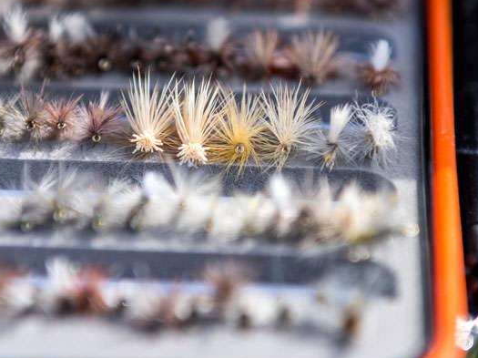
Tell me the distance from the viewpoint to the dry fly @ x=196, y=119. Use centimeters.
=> 21.8 cm
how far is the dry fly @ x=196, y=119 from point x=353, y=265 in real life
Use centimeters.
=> 3.4 cm
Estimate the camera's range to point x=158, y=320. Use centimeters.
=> 19.6 cm
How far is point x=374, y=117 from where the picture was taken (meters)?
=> 0.217 m
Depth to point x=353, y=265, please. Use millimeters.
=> 202 mm
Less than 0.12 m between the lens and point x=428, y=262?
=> No
